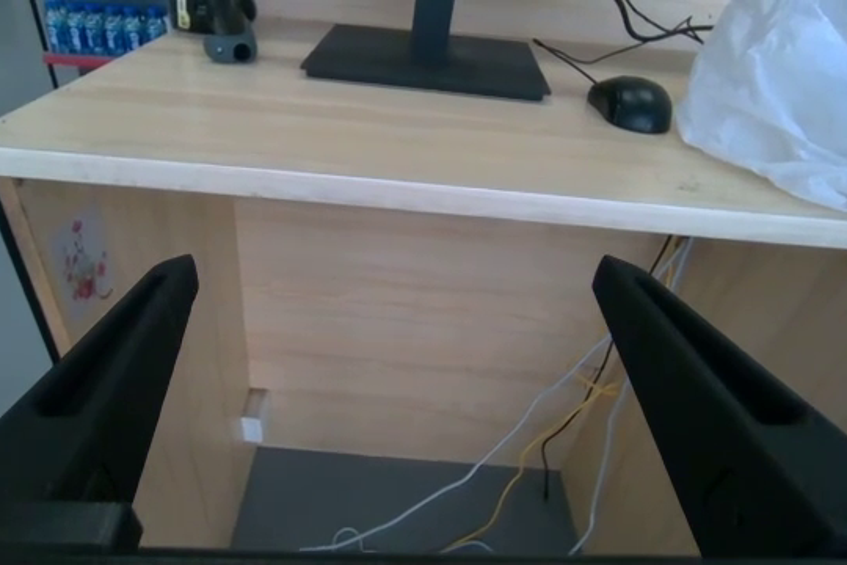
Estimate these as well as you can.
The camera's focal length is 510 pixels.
### So how far away from us is the black mouse in this picture, in centimetres? Answer in JSON.
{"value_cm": 41.8}

### How long would the black mouse be if I held it up to a ruler, in centimetres? Answer in JSON.
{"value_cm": 7.0}

